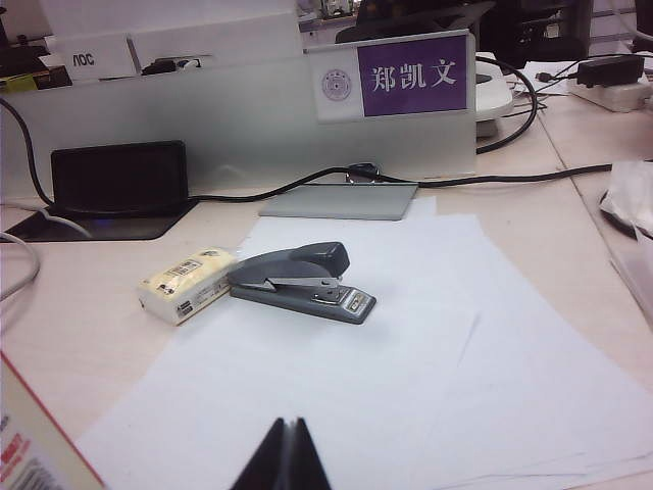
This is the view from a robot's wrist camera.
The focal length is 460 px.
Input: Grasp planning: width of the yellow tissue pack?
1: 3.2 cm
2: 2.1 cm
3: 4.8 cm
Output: 3
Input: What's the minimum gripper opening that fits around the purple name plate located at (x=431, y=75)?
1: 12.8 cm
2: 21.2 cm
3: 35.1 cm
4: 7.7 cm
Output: 4
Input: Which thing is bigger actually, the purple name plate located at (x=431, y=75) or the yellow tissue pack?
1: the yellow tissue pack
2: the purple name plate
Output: 2
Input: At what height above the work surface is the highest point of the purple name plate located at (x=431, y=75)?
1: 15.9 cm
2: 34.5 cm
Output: 1
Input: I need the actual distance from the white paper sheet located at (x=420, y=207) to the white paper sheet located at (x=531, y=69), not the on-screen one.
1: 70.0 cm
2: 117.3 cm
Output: 1
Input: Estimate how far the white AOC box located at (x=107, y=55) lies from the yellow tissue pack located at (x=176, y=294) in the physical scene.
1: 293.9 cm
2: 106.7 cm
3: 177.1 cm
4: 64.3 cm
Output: 4
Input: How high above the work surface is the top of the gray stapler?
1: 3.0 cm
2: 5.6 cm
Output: 2
